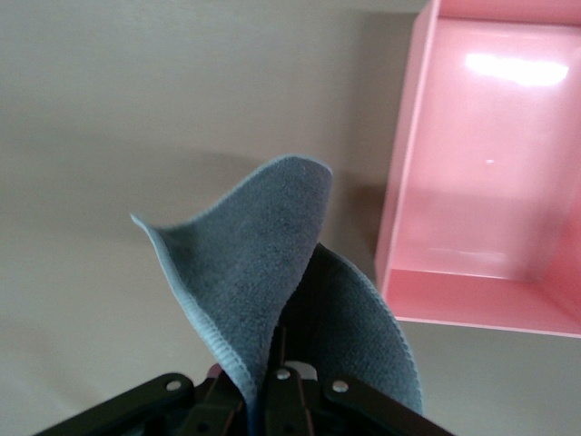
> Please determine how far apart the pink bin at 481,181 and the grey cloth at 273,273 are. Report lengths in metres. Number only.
0.366
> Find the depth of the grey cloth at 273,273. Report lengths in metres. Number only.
0.144
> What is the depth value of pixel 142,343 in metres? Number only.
0.542
